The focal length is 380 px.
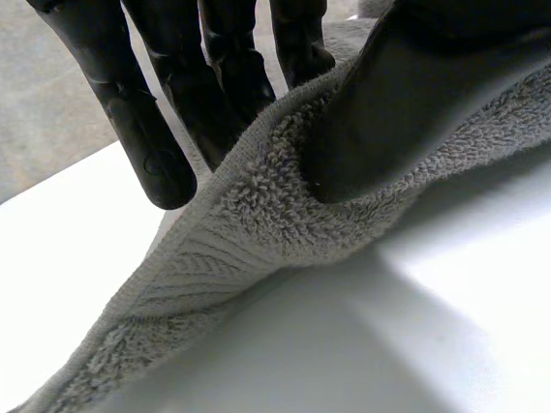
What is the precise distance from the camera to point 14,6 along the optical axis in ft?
1.687

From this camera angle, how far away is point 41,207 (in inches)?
18.57

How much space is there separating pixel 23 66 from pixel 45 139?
4.20 inches

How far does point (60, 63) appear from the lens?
556 mm

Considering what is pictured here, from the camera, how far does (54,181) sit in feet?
1.810

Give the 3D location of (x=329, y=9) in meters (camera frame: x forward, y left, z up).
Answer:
(0.685, -0.099, 0.362)

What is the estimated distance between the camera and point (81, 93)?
1.901 ft

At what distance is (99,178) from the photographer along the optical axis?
0.489 metres

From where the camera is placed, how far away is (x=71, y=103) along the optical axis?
0.578 meters

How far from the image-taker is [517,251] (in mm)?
238

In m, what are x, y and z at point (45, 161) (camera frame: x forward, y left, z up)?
(0.590, 0.355, 0.071)

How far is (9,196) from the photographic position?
0.586 meters

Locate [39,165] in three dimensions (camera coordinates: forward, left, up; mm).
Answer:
(589, 365, 63)

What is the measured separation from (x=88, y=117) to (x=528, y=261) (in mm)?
602

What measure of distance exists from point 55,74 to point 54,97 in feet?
0.106
